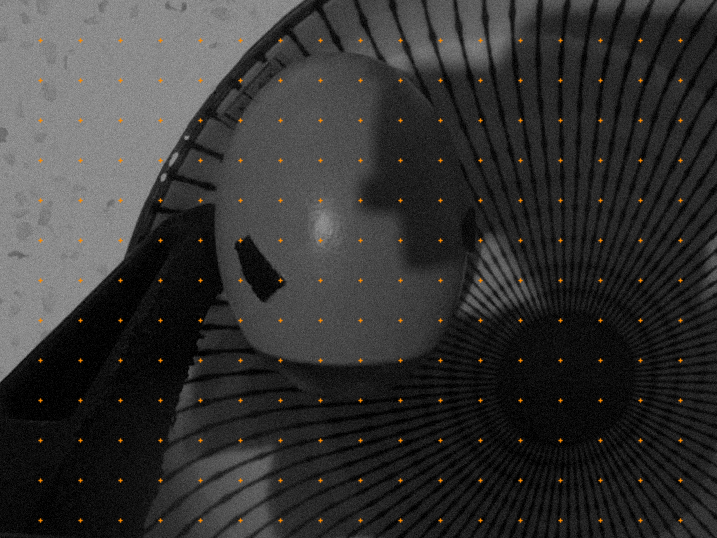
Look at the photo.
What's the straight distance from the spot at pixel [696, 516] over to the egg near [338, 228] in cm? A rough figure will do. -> ~10 cm
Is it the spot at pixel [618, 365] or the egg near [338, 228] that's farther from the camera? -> the spot at pixel [618, 365]
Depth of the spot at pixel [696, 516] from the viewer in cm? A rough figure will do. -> ~13 cm
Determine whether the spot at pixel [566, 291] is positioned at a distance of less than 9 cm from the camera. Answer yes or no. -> no
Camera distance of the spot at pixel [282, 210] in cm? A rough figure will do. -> ~9 cm
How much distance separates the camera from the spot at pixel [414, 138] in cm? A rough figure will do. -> ~9 cm
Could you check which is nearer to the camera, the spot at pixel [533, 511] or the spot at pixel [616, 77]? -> the spot at pixel [616, 77]
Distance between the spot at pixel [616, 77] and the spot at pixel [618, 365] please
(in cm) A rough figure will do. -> ~6 cm
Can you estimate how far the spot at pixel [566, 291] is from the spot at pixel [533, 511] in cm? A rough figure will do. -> ~5 cm
